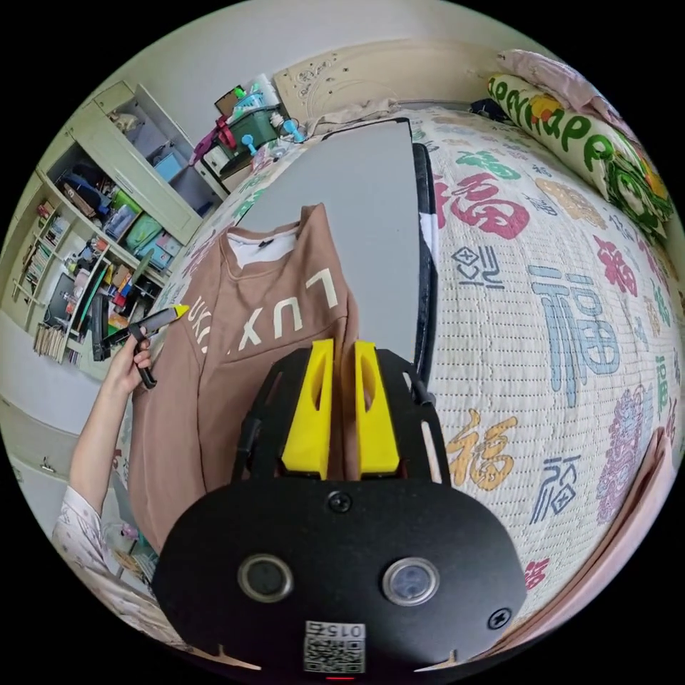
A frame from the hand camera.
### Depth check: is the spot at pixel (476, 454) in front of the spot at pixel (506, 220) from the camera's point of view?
Yes

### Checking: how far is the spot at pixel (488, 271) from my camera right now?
About 22.4 cm

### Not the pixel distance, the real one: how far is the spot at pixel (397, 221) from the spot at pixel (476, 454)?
About 34.8 cm

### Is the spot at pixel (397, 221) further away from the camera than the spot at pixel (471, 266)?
Yes

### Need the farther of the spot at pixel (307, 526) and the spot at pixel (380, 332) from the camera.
The spot at pixel (380, 332)

